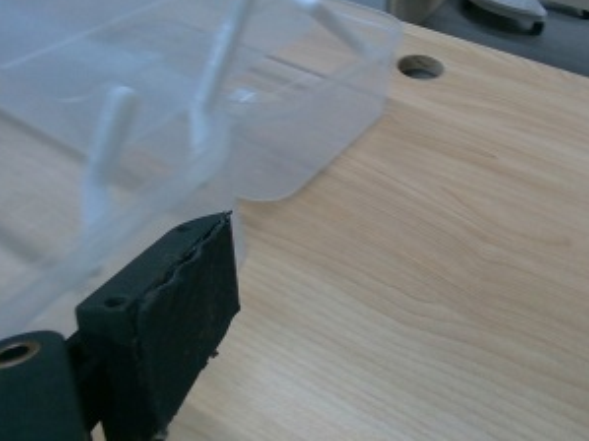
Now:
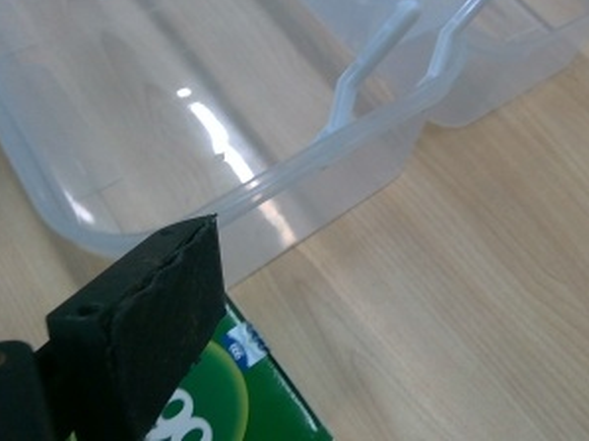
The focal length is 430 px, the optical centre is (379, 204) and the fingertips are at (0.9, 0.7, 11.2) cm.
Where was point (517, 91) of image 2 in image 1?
[338, 146]
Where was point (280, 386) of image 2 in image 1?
out of view
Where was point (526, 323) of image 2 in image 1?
[413, 358]
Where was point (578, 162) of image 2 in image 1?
[418, 188]
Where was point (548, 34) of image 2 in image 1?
[323, 81]
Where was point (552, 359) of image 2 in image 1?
[451, 384]
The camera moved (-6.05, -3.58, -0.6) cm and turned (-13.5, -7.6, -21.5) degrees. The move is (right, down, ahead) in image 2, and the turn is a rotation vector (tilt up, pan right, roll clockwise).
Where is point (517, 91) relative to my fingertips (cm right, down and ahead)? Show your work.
Match in image 1: (338, 146)
Lens distortion: small
With the camera's turn undone = (338, 146) rotated by (13.5, 7.6, 21.5) degrees = (439, 39)
Disparity in x = 439 - 517 = -78 px
Pixels from centre = 439 - 379 = 60 px
Depth = (focal length * move right - pixels from centre * move ahead) / disparity = (430 * (-6.05) - 60 * (-0.6)) / (-78) = (-2601.5 - (-36)) / (-78) = -2565.5 / (-78) = 32.9 cm
Right of the camera = (x - centre x) * depth / focal length = (517 - 379) * 32.9 / 430 = 10.6 cm
Down from the camera = (y - centre y) * depth / focal length = (91 - 204) * 32.9 / 430 = -8.6 cm
From the fingertips = (right, down, depth) - fingertips = (10.6, -8.6, 32.9) - (0.9, 0.7, 11.2) = (9.7, -9.3, 21.7) cm
Between the fingers? no
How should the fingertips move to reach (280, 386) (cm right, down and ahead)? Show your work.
Match in image 1: out of view, so can't triangulate
Depth: about 14.9 cm
Right of the camera = (x - centre x) * depth / focal length = (280 - 379) * 14.9 / 430 = -3.4 cm
Down from the camera = (y - centre y) * depth / focal length = (386 - 204) * 14.9 / 430 = 6.3 cm
From the fingertips = (right, down, depth) - fingertips = (-3.4, 6.3, 14.9) - (0.9, 0.7, 11.2) = (-4.3, 5.6, 3.7) cm
Between the fingers? no
